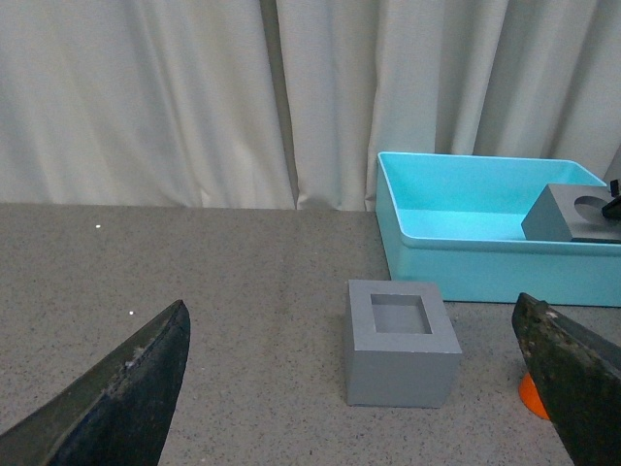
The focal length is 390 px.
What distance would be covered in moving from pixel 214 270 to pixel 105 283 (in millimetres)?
139

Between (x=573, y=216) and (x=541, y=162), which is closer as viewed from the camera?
(x=573, y=216)

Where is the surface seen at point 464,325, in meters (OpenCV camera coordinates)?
(0.184, 0.103, 0.460)

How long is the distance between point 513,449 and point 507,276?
0.634ft

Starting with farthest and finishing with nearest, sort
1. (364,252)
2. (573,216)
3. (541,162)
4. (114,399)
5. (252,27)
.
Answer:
(541,162), (364,252), (252,27), (573,216), (114,399)

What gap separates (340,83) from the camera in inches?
21.93

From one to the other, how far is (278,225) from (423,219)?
24.2cm

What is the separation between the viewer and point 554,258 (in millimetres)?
439

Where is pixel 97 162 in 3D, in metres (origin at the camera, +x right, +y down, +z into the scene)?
(-0.341, -0.123, 0.617)

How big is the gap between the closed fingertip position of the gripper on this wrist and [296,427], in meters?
0.291

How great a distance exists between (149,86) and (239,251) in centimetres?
27.1

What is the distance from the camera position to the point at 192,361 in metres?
0.403

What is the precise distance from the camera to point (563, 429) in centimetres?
8.4

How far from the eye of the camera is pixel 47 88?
1.807 feet

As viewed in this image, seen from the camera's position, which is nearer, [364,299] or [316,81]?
[364,299]

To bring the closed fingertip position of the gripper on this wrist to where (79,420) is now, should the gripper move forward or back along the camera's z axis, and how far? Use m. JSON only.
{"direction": "back", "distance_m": 0.041}

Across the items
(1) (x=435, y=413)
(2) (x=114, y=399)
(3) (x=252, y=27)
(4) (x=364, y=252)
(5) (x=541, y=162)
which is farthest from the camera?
(5) (x=541, y=162)

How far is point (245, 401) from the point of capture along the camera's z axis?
1.206ft

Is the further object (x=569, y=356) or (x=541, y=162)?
(x=541, y=162)

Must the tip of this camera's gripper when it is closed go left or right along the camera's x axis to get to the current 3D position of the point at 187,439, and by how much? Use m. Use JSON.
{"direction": "left", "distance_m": 0.117}

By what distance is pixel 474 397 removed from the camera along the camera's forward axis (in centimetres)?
38.0

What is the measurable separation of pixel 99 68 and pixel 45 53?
2.93 inches

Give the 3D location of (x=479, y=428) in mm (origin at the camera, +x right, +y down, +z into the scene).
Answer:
(157, 175, 354)

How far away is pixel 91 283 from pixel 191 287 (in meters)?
0.129

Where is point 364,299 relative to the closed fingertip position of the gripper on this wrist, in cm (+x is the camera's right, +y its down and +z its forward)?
(4.2, 4.0, 27.2)

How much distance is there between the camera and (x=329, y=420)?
355 millimetres

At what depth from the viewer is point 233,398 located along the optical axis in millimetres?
370
